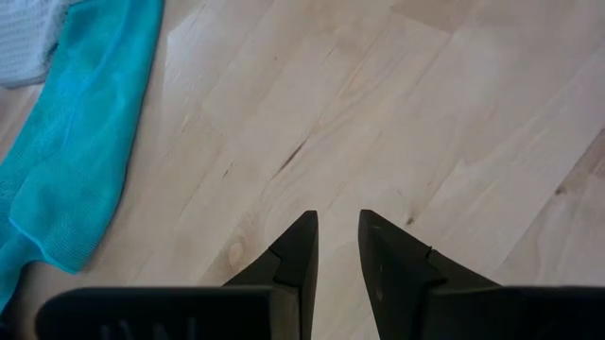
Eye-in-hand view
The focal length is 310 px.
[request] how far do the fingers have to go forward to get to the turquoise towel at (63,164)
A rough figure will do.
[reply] 0.15 meters
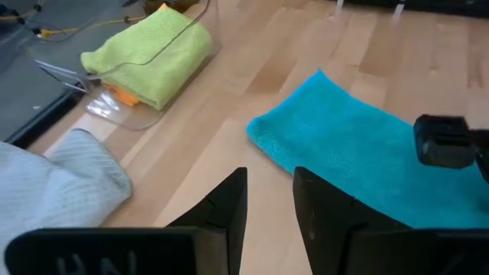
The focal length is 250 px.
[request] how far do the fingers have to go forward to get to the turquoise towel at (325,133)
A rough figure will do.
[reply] 0.19 meters
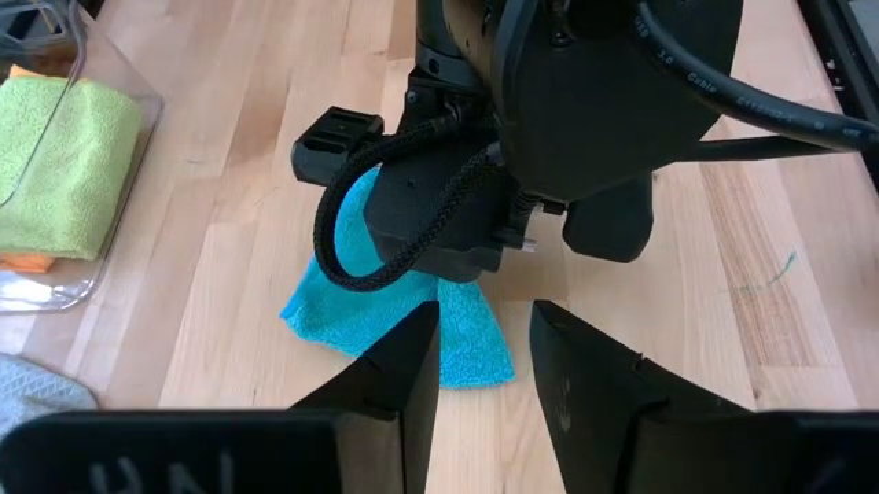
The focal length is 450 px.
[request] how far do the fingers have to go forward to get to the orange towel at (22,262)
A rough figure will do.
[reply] 0.24 meters
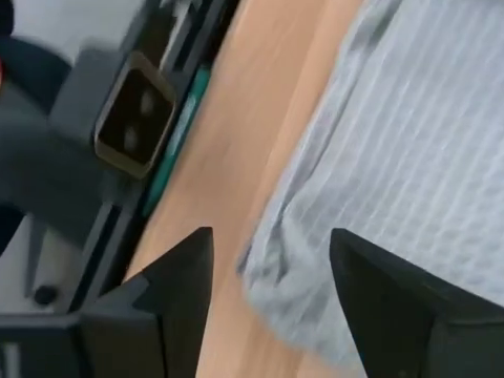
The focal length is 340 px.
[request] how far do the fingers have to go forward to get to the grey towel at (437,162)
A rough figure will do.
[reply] 0.06 meters
